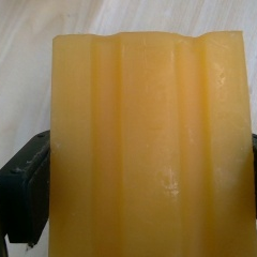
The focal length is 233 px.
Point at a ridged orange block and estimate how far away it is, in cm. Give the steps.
Location: (150, 149)
Edges: (50, 143), (251, 143)
Size in pixels = 251 - 50 = 201 px
Real size ≈ 6.6 cm
Distance from the camera = focal length · real size / size in pixels = 233 · 6.6 / 201 = 7.7 cm
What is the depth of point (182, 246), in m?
0.073
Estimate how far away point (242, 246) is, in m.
0.073
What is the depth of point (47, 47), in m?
0.156
